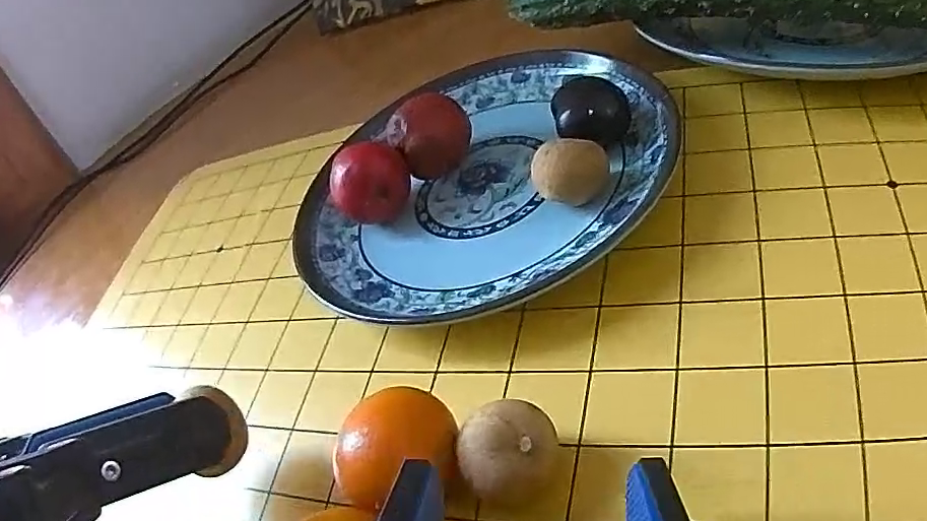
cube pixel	cube not found
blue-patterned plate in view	YES
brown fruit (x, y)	570,170
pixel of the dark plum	590,109
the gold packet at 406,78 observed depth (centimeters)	no gold packet in this image
